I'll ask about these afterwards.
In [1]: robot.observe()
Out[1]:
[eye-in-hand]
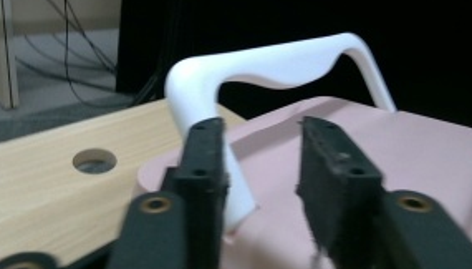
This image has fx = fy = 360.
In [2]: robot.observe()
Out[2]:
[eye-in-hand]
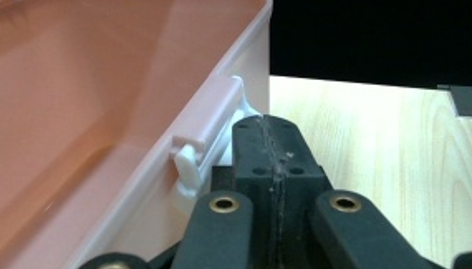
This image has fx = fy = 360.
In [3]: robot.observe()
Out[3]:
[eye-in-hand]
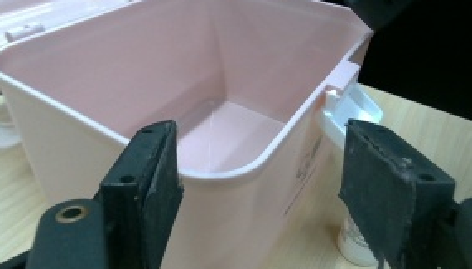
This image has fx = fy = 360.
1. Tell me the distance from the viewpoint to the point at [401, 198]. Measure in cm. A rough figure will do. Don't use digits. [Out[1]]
Seven centimetres.
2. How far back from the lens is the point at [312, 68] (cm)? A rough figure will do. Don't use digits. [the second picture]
Eighty-one centimetres.
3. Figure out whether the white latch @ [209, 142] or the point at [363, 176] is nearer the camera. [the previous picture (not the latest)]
The white latch @ [209, 142].
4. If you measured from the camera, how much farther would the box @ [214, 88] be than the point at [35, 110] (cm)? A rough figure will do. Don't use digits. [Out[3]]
Twenty-one centimetres.
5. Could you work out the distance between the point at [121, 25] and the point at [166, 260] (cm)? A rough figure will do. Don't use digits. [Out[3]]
Seventeen centimetres.
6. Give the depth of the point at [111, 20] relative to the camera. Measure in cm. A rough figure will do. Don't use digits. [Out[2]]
Twenty-two centimetres.
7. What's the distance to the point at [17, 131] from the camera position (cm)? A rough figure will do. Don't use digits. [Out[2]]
Twenty-two centimetres.
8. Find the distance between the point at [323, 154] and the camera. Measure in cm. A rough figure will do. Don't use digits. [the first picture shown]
Eight centimetres.
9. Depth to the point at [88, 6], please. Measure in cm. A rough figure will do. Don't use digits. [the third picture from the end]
One hundred forty-seven centimetres.
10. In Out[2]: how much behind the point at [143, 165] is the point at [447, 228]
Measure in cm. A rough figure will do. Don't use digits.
Fourteen centimetres.
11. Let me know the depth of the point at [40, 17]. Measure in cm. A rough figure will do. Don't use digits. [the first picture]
One hundred thirty-nine centimetres.
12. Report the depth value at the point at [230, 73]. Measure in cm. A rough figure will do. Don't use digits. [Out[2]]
Eleven centimetres.
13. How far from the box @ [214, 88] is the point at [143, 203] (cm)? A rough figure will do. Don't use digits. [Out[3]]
Thirty-one centimetres.
